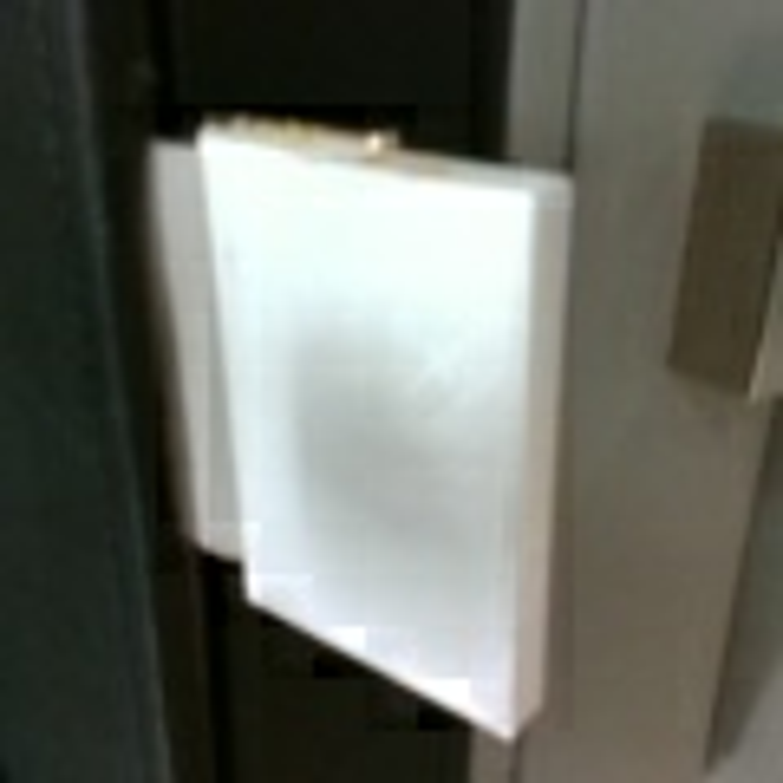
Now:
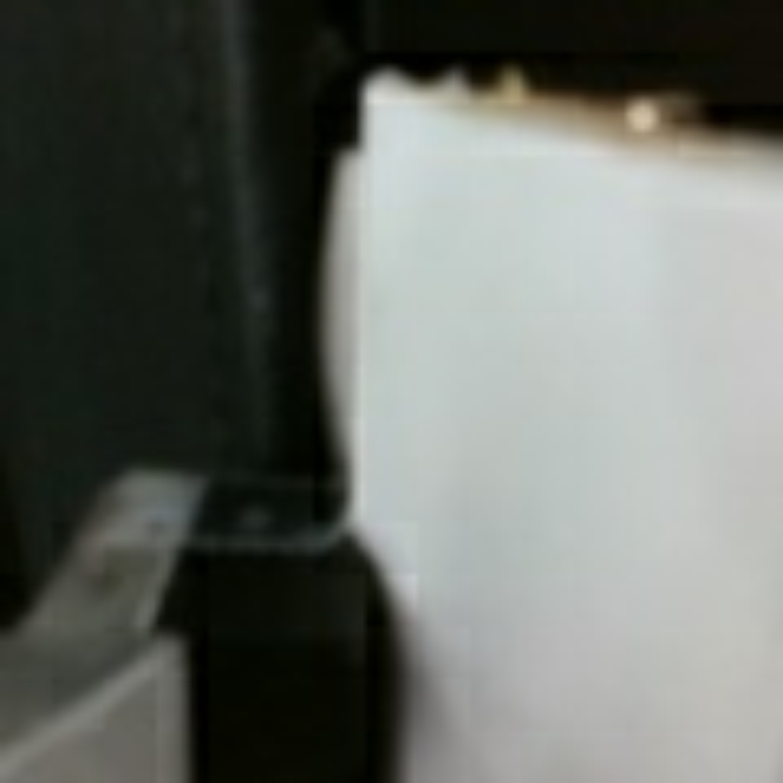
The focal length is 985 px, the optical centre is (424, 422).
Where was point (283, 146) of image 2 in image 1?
[116, 130]
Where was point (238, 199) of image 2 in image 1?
[86, 163]
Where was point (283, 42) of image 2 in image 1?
[112, 64]
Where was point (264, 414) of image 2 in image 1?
[111, 306]
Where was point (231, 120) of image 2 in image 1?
[79, 113]
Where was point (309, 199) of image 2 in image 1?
[135, 164]
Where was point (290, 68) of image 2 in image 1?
[117, 80]
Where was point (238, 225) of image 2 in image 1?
[87, 180]
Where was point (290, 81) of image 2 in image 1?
[118, 89]
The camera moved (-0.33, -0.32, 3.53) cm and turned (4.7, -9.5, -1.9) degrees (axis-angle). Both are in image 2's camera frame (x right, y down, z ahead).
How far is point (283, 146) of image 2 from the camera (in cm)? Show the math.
In image 1: (116, 130)
Lens distortion: small
Corrected for the turn = (116, 130) rotated by (-4.7, 9.5, 1.9) degrees = (300, 218)
Parallax in y = 218 − 146 = 72 px
Pixels from centre = 218 − 422 = -204 px
Depth = (focal length × move down − pixels from centre × move ahead) / parallax = (985 × (-0.32) − (-204) × 3.53) / 72 = (-315.2 − (-720.12)) / 72 = 404.92 / 72 = 5.6 cm
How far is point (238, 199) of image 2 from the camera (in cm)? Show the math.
In image 1: (86, 163)
Lens distortion: small
Corrected for the turn = (86, 163) rotated by (-4.7, 9.5, 1.9) degrees = (271, 249)
Parallax in y = 249 − 199 = 50 px
Pixels from centre = 249 − 422 = -173 px
Depth = (focal length × move down − pixels from centre × move ahead) / parallax = (985 × (-0.32) − (-173) × 3.53) / 50 = (-315.2 − (-610.69)) / 50 = 295.49 / 50 = 5.9 cm
